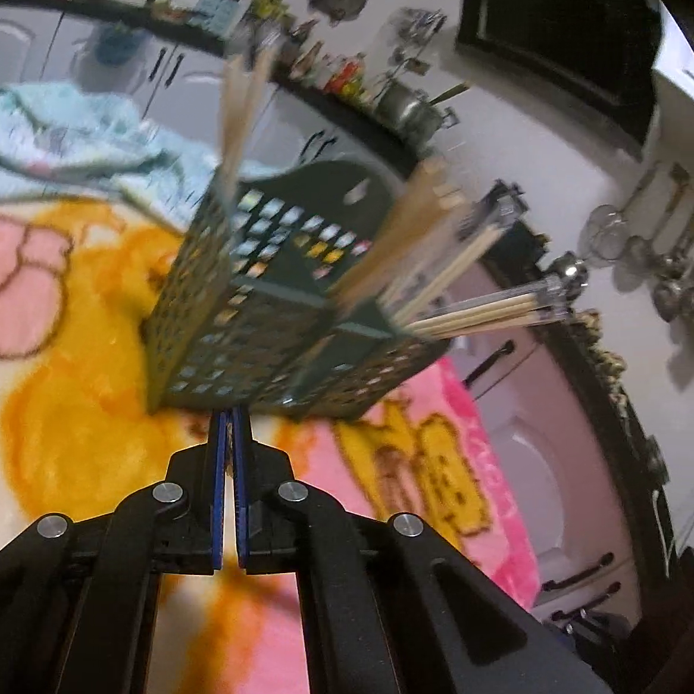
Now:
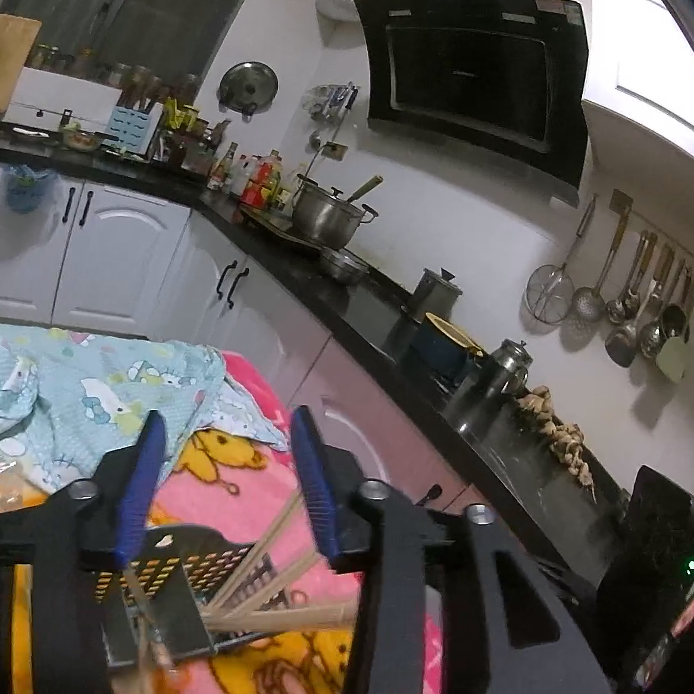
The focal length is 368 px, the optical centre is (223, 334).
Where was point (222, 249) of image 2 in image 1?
[309, 120]
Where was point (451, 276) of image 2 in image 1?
[520, 191]
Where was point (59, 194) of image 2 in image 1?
[150, 52]
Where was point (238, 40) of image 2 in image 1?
out of view
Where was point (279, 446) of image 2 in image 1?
hidden
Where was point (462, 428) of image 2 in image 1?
hidden
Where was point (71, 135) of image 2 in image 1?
[161, 9]
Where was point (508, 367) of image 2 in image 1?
[568, 274]
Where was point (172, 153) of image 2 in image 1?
hidden
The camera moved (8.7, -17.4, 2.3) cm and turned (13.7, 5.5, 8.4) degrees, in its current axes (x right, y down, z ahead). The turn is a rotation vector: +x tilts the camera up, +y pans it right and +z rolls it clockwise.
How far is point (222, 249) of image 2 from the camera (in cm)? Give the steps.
Match in image 1: (309, 120)
Lens distortion: too large to triangulate
Depth by eye ≈ 109.9 cm
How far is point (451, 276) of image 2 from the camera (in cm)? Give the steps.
Match in image 1: (520, 191)
Lens distortion: too large to triangulate
Depth by eye ≈ 89.9 cm
